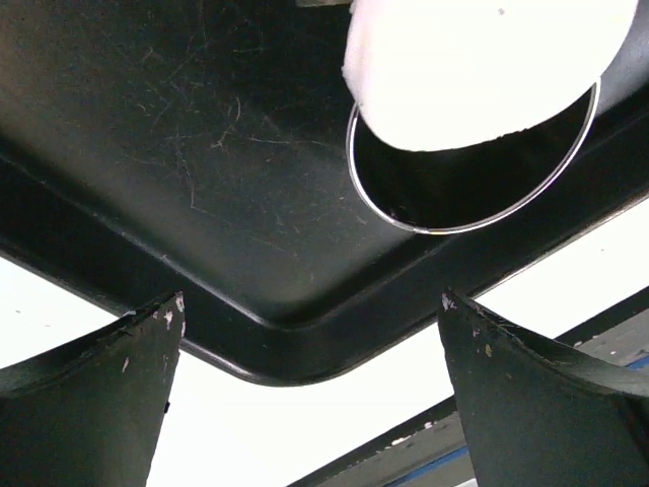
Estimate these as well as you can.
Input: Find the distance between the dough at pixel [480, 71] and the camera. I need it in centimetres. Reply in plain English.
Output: The dough at pixel [480, 71] is at a depth of 10.3 cm.
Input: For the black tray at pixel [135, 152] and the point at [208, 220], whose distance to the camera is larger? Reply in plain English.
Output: Comparing how far the black tray at pixel [135, 152] and the point at [208, 220] are from the camera, the farther is the point at [208, 220].
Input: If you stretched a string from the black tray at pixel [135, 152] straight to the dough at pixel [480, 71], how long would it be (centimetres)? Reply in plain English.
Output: distance from the black tray at pixel [135, 152] to the dough at pixel [480, 71] is roughly 10.8 cm
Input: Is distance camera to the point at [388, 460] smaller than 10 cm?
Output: No.
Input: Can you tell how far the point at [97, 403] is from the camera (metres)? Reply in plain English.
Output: The point at [97, 403] appears at a camera distance of 0.089 m.
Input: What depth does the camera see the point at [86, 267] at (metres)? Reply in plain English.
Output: Measured from the camera, the point at [86, 267] is 0.148 m away.
